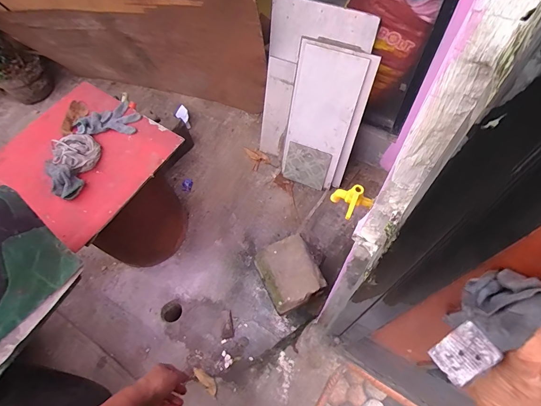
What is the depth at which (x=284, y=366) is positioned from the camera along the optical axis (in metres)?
1.11

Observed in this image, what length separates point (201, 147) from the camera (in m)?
1.54

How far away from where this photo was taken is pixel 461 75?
20.4 centimetres

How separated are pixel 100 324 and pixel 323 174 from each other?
1.04 metres

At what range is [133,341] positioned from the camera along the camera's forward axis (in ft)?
3.86

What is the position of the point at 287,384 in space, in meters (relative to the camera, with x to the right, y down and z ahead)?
(0.056, 0.593, 1.076)

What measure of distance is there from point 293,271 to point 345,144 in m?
0.53

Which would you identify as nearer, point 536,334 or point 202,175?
point 536,334

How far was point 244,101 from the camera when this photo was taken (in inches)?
66.53

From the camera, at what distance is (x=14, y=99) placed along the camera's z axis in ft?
4.61

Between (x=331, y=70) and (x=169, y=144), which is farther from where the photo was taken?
(x=331, y=70)

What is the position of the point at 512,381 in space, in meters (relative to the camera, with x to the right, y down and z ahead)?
(0.192, 0.142, 0.263)

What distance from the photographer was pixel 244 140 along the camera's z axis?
5.063 ft

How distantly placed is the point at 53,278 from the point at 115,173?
1.011 ft

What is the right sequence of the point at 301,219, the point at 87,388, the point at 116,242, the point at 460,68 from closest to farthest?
the point at 460,68, the point at 87,388, the point at 116,242, the point at 301,219

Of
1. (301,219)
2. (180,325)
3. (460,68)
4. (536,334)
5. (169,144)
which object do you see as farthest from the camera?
(301,219)

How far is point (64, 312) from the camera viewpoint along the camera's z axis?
116.0 centimetres

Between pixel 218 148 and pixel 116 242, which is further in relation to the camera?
pixel 218 148

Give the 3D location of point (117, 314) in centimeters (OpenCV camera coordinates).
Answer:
(-56.8, 41.5, 120.6)

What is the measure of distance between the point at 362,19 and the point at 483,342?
107.0 centimetres

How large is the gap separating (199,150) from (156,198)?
0.59 m

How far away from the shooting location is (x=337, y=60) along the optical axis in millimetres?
1121

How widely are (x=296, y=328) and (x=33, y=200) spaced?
91.3 centimetres
